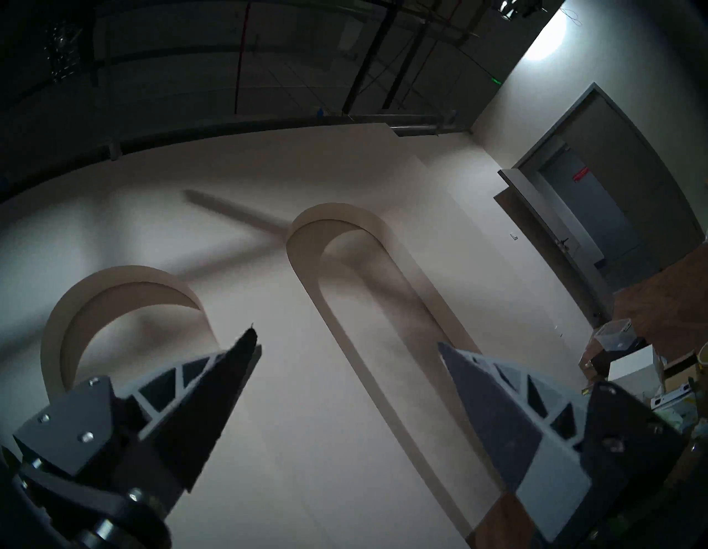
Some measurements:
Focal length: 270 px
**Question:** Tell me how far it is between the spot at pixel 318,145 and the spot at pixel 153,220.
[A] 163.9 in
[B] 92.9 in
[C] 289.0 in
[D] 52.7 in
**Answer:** [D] 52.7 in

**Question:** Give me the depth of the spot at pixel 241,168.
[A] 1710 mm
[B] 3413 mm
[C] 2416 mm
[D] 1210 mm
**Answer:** [A] 1710 mm

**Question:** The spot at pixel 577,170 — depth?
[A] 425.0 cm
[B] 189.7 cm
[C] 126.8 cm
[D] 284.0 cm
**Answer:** [A] 425.0 cm

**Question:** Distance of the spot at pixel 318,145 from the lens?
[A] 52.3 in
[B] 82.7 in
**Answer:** [B] 82.7 in

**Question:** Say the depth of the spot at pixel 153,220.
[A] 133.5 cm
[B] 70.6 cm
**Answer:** [A] 133.5 cm

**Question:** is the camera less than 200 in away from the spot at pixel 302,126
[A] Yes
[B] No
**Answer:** [A] Yes

